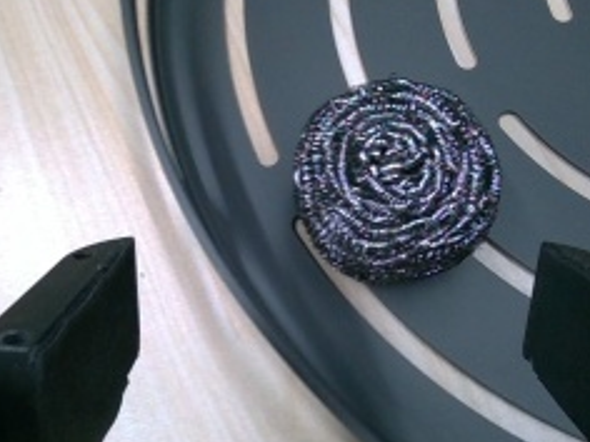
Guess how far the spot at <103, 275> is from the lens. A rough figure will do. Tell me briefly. Close to 8 centimeters.
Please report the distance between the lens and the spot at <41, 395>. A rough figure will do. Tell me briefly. 6 centimeters.
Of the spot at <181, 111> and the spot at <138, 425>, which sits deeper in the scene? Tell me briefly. My answer is the spot at <181, 111>.
